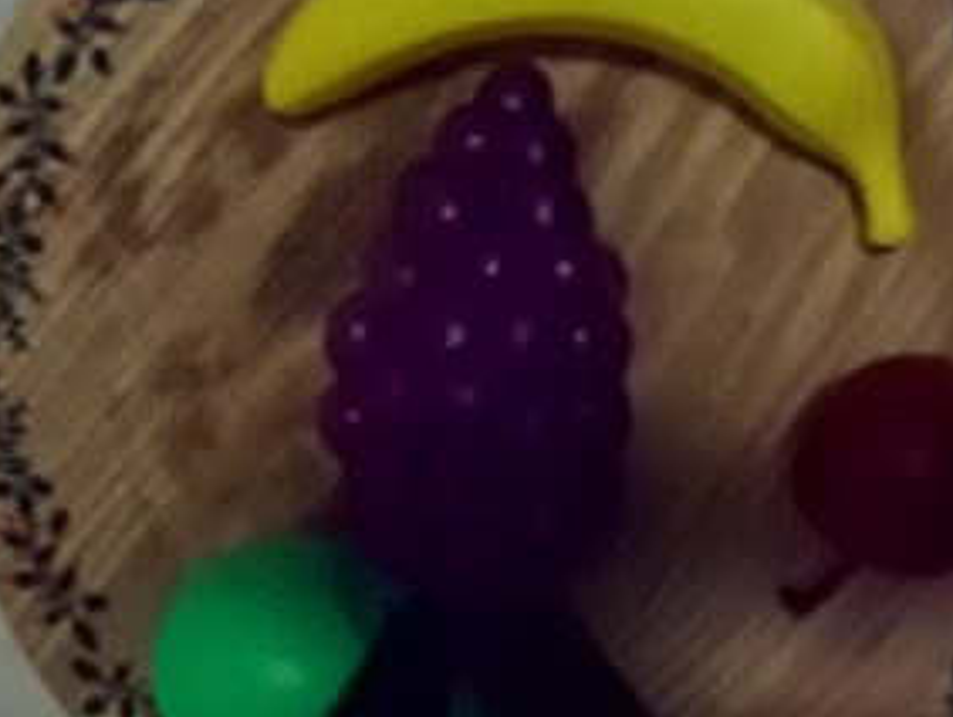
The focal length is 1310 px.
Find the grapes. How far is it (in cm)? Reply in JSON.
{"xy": [481, 353], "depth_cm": 27.3}
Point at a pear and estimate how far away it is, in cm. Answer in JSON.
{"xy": [268, 661], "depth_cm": 27.7}
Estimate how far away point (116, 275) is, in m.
0.34
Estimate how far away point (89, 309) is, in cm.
34.4
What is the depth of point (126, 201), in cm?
34.0
